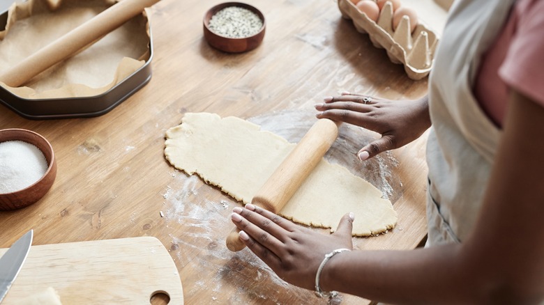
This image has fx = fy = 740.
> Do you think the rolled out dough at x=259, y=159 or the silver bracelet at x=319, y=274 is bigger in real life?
rolled out dough
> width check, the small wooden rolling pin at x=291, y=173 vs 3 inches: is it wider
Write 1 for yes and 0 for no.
0
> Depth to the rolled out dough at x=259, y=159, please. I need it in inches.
43.0
